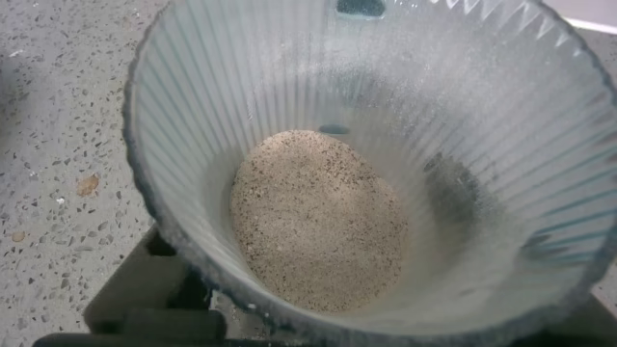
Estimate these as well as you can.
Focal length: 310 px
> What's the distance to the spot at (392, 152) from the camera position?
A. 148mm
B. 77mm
A. 148mm
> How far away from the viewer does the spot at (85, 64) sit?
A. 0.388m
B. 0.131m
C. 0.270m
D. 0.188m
D. 0.188m
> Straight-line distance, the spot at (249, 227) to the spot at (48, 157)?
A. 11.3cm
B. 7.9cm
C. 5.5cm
A. 11.3cm
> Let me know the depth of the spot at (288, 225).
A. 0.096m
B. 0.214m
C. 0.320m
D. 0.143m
D. 0.143m
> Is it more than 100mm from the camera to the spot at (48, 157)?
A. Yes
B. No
A. Yes
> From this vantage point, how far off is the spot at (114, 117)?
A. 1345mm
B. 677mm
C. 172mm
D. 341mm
C. 172mm
